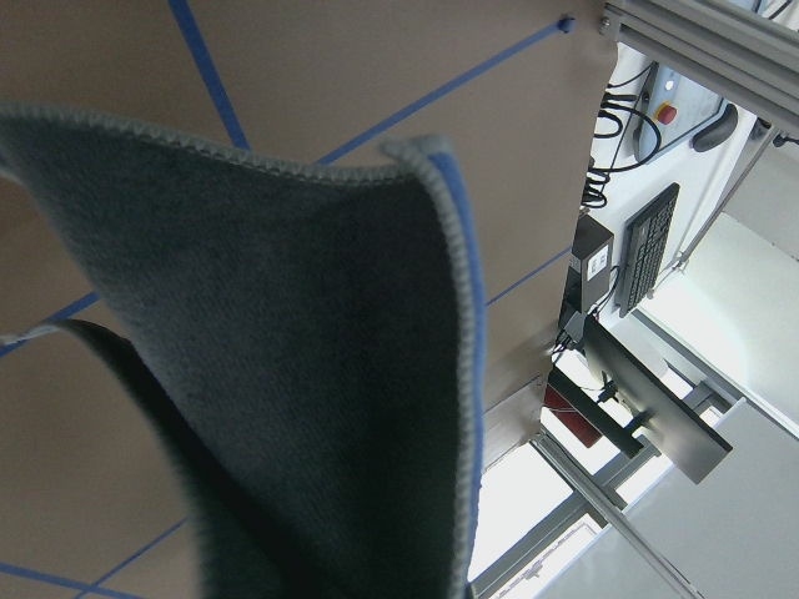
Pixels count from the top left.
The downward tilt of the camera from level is 31°.
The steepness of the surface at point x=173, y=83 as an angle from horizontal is 0°.
